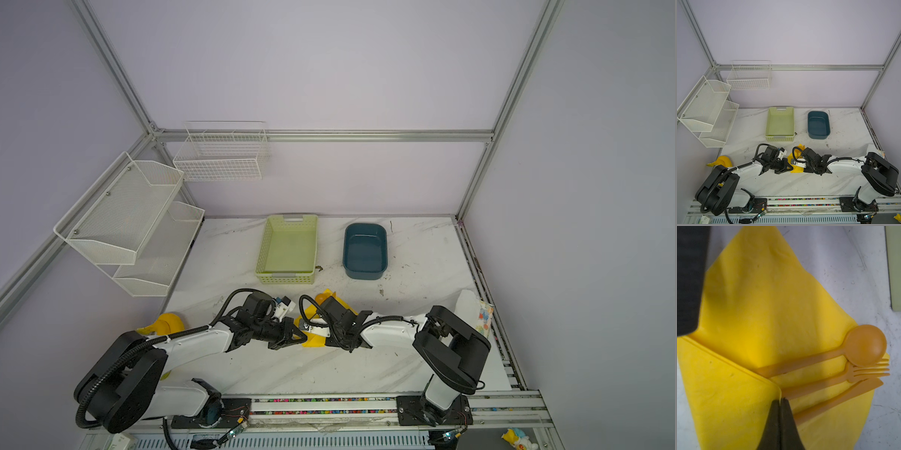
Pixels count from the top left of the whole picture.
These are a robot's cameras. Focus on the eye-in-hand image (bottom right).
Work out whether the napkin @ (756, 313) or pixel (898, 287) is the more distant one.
pixel (898, 287)

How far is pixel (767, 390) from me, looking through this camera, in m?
0.097

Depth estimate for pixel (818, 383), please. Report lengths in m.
0.119

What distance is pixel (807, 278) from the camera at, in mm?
114

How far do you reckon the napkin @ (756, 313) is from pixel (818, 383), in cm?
8.0

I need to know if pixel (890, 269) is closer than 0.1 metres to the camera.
no

